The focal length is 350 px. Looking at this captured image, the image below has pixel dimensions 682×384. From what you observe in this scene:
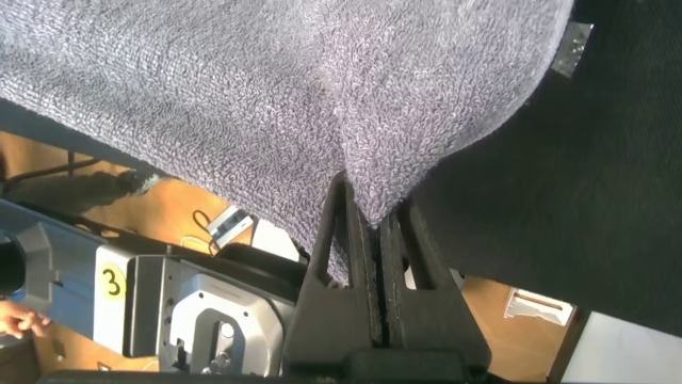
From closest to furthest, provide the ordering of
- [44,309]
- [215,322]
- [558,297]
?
1. [558,297]
2. [215,322]
3. [44,309]

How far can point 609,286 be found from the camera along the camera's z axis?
254 mm

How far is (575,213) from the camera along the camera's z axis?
246 millimetres

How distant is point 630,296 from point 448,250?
5.18 inches

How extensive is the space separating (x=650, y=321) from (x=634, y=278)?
37 mm

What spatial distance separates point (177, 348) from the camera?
416 mm

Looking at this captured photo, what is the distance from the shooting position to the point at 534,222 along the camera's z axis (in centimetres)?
25.7

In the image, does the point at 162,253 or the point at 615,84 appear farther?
the point at 162,253

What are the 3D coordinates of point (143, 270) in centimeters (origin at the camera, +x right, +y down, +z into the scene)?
(-22.8, 8.7, 40.2)

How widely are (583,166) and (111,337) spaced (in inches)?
20.77

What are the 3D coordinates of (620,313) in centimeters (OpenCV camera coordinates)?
(21.2, 8.8, 25.7)

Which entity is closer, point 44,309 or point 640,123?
point 640,123

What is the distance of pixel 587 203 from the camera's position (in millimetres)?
241

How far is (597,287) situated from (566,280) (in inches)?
0.82

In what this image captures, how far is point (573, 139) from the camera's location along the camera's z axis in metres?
0.232

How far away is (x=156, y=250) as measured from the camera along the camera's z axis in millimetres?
416

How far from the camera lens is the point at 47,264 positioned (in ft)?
1.447

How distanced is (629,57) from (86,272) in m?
0.560

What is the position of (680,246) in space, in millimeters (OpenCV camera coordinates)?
(231, 35, 232)

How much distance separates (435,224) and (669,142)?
0.157 meters

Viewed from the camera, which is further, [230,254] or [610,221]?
[230,254]

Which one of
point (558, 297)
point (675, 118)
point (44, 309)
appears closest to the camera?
point (675, 118)

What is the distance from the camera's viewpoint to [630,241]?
0.240m
